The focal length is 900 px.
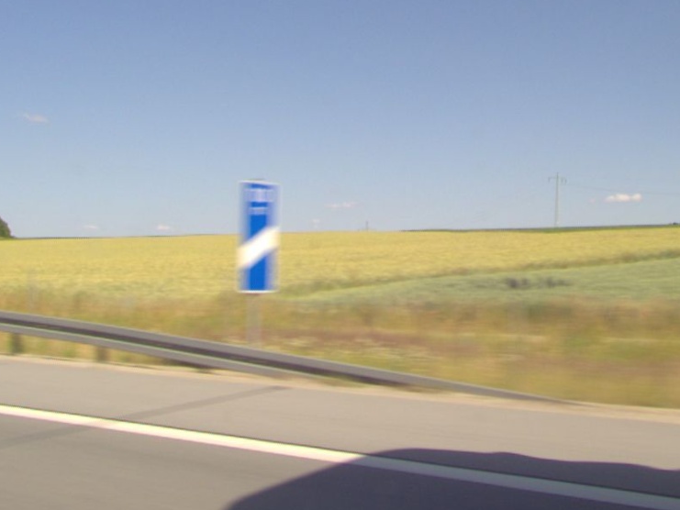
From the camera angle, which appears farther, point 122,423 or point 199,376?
point 199,376

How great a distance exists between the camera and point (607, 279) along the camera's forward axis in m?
35.9

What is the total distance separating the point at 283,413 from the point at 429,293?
23120mm

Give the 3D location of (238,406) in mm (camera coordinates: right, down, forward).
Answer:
(-1002, 1456, 9104)

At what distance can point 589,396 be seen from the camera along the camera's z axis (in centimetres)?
1041

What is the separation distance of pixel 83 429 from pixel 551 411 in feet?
14.1

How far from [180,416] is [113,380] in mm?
2857

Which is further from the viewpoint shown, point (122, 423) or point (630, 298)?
point (630, 298)

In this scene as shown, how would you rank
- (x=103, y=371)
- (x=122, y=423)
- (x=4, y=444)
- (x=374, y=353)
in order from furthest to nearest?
(x=374, y=353), (x=103, y=371), (x=122, y=423), (x=4, y=444)

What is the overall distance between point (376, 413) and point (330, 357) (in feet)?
13.4

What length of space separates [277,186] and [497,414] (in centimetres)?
562

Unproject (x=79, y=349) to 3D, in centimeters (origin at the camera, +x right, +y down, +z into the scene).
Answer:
(-439, 153, 1568)

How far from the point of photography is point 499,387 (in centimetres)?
1127

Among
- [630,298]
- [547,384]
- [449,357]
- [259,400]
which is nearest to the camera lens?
[259,400]

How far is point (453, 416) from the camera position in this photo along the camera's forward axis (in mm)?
8375

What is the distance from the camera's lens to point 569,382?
10870 mm

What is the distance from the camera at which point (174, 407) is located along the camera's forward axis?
914 cm

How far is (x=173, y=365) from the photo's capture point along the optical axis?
44.6 ft

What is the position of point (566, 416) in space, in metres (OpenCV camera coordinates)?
(2.12, 1.45, 8.27)

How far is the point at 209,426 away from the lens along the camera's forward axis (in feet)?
26.4

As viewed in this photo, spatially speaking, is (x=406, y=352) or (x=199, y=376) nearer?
(x=199, y=376)

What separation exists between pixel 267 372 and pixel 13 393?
2880 mm

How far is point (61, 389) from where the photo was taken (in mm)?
10366
